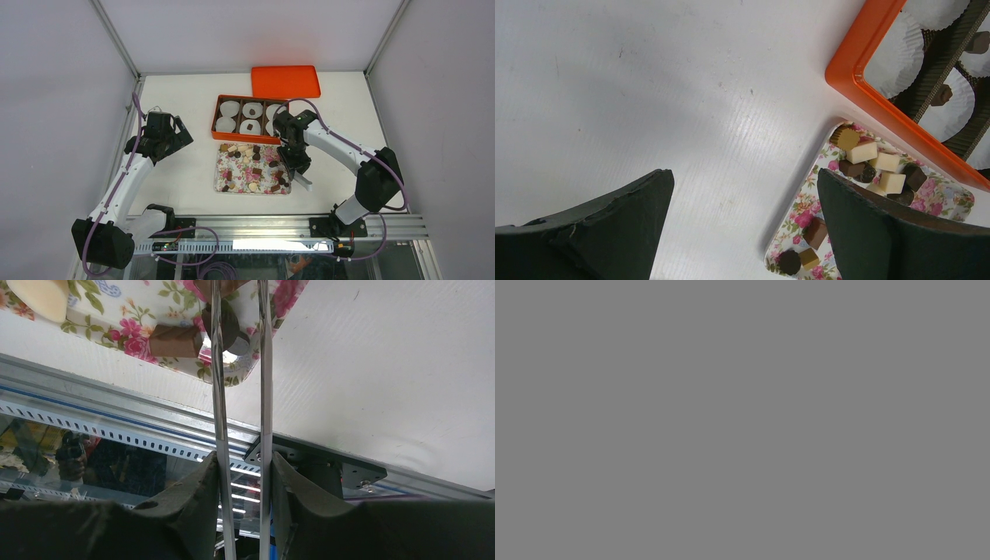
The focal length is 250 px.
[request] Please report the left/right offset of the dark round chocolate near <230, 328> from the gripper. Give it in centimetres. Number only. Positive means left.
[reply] 1.0
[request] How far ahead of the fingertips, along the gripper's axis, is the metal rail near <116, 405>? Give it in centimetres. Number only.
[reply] 11.9
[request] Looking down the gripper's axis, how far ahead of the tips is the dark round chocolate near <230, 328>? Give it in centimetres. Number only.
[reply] 7.2
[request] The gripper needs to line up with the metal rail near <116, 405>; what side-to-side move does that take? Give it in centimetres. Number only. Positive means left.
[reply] 15.1
